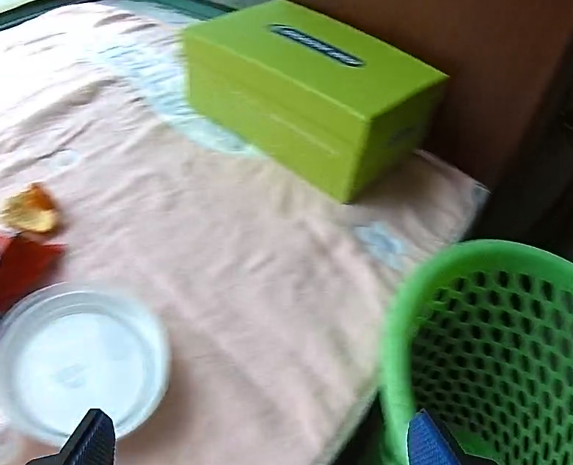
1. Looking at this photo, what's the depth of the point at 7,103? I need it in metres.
0.415 metres.
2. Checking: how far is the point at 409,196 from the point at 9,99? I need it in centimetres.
I get 43.2 centimetres.
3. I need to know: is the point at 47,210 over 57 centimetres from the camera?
no
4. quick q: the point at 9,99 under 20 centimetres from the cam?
no
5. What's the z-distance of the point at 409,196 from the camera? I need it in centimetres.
Somewhere near 39.7 centimetres.
